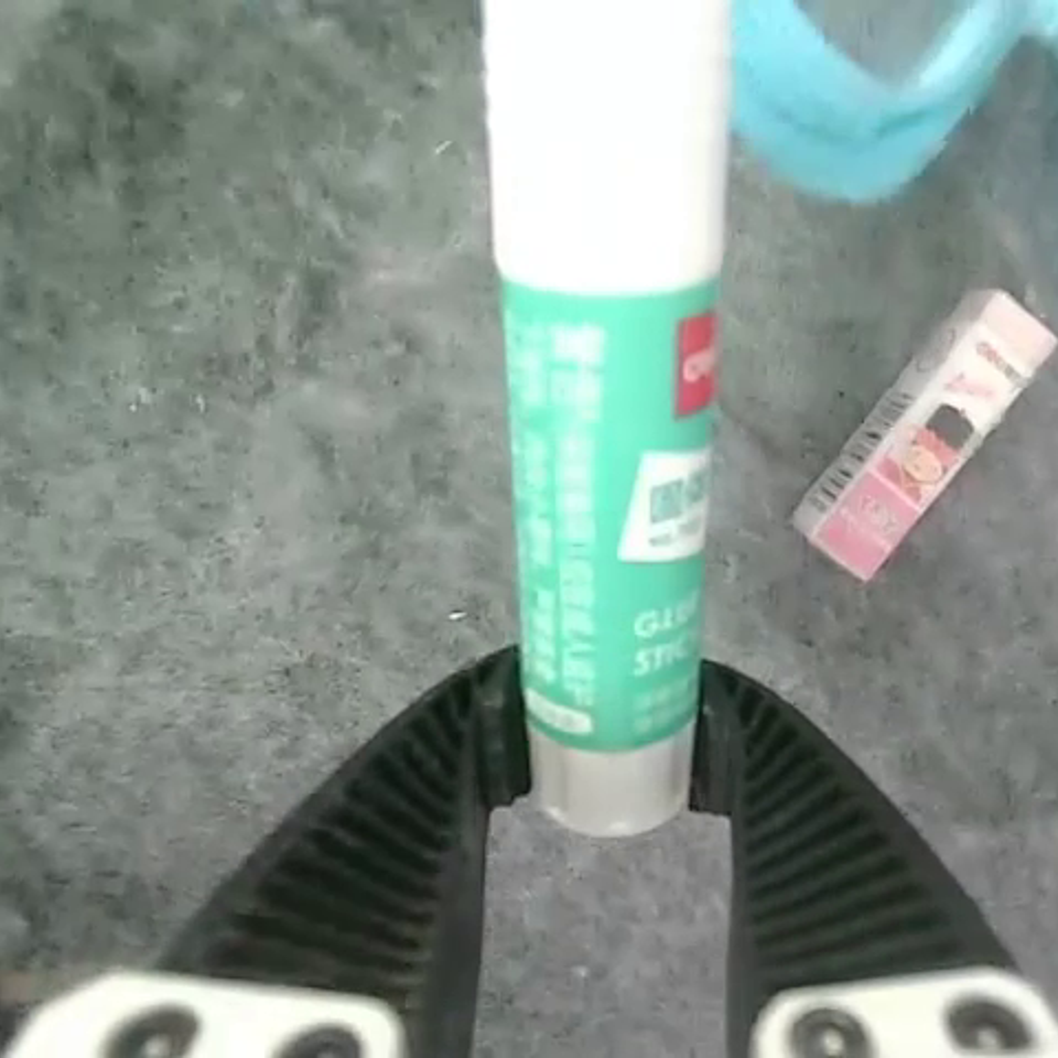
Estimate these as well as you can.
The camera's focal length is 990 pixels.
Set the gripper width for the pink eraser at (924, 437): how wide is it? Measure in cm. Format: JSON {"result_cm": 2.1}
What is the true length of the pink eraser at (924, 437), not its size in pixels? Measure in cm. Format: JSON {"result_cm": 5.9}
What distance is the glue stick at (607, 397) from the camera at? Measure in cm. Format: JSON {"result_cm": 9.0}
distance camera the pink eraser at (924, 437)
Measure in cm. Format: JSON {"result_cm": 18.8}
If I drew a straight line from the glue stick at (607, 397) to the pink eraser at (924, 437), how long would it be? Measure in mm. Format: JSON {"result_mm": 112}
